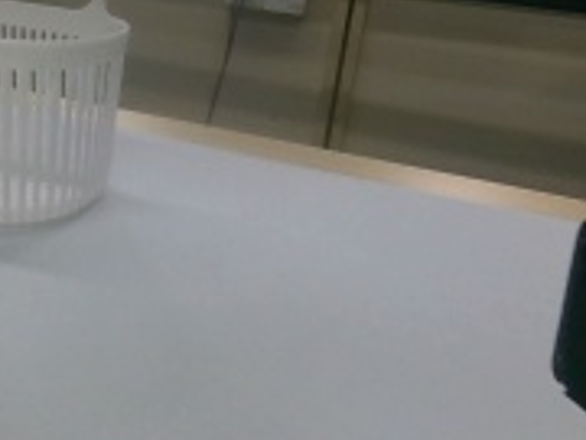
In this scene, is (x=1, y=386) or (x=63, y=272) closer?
(x=1, y=386)

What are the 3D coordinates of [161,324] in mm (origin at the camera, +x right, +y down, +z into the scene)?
(-53, 42, 280)

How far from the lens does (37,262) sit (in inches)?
12.03

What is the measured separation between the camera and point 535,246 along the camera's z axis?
1.305ft

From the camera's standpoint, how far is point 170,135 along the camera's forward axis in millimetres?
544

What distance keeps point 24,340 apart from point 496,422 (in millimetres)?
170

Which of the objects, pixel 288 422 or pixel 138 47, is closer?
pixel 288 422

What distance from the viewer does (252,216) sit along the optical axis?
380 mm

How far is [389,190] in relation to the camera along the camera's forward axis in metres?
0.44

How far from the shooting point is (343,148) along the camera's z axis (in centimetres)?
160.9

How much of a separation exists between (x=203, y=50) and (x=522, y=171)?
0.71 metres

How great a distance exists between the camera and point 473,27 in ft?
4.82

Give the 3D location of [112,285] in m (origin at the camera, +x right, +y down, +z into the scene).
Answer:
(-0.078, 0.028, 0.300)

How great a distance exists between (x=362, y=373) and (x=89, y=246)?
13.9cm

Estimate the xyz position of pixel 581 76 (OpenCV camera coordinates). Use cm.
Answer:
(53.7, -27.6, 148.0)

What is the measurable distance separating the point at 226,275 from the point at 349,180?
0.15m

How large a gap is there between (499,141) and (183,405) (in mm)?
1408

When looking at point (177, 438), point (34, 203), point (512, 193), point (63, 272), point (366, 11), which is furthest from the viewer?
point (366, 11)

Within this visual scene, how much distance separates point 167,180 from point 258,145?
0.518 feet

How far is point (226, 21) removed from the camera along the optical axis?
4.946 feet

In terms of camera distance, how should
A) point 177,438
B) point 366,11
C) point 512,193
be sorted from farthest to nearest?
1. point 366,11
2. point 512,193
3. point 177,438

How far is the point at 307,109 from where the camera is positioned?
5.163 ft

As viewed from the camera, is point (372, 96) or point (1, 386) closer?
point (1, 386)
